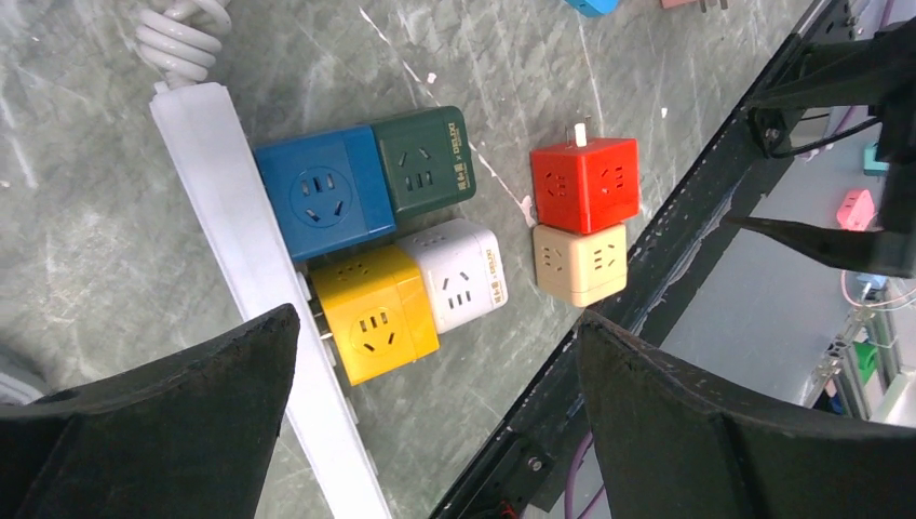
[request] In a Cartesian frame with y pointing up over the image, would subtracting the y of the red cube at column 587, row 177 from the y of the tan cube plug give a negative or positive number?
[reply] Negative
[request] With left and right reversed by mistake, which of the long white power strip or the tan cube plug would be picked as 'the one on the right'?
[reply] The long white power strip
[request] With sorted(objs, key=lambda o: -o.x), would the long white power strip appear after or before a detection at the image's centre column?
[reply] After
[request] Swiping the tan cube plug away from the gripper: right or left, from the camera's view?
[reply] Right
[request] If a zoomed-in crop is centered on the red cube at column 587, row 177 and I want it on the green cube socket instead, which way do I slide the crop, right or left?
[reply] Left
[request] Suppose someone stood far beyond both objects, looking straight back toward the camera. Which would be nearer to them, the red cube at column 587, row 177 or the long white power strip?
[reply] The red cube
